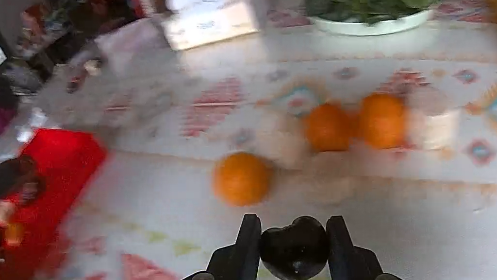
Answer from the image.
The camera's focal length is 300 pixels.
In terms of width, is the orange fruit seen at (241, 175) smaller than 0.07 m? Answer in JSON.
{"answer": true}
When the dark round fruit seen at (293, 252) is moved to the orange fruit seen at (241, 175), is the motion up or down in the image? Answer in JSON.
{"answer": "up"}
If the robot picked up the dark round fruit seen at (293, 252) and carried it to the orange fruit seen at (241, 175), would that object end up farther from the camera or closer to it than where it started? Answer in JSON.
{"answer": "farther"}
